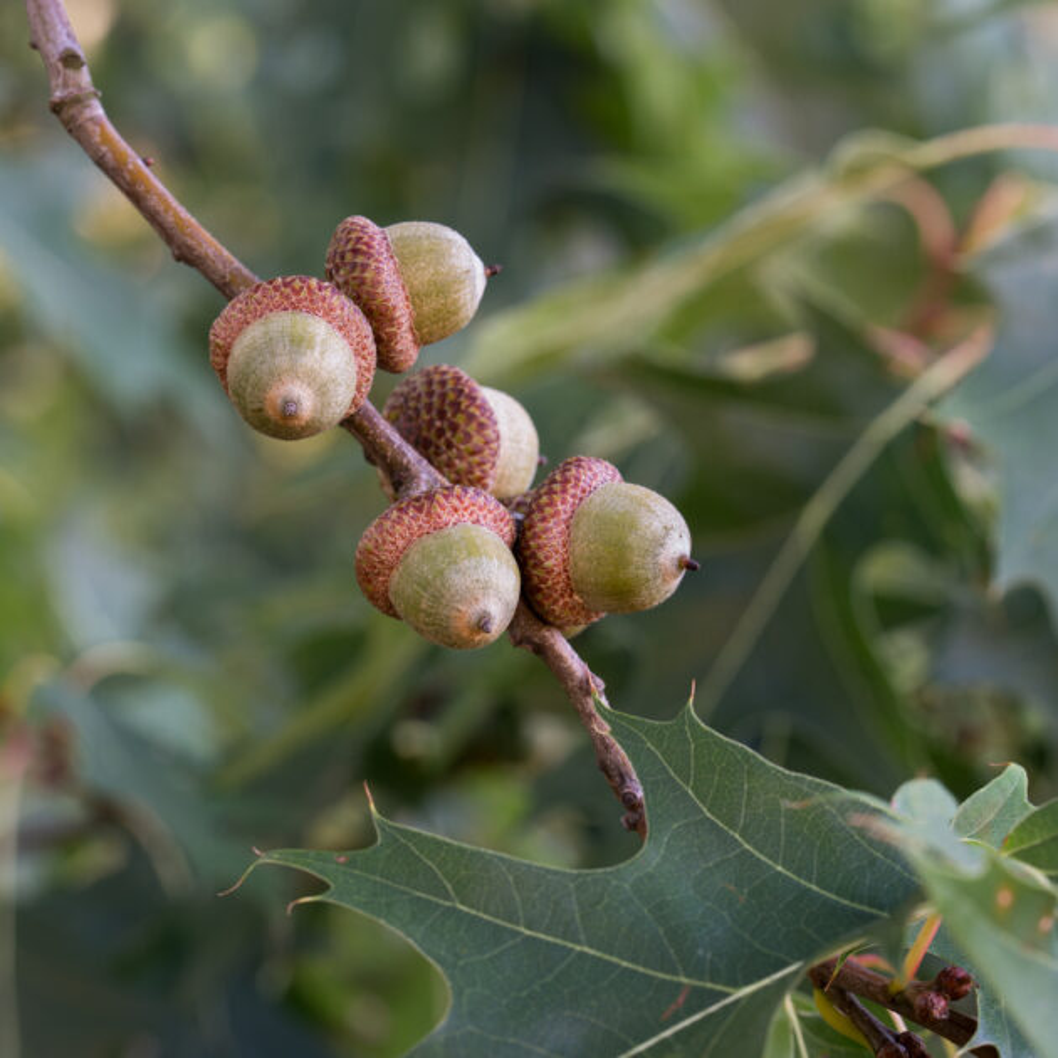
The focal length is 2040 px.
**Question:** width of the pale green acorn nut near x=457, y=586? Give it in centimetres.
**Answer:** About 1.3 centimetres.

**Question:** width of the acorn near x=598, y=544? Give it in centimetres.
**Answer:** About 1.7 centimetres.

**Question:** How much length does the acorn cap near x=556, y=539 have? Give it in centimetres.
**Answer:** About 1.7 centimetres.

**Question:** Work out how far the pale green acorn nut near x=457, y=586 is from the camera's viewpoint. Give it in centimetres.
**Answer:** About 19.8 centimetres.

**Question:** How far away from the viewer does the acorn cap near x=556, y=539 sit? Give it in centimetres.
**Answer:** About 20.8 centimetres.

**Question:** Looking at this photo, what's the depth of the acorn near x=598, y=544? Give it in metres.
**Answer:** About 0.204 metres.

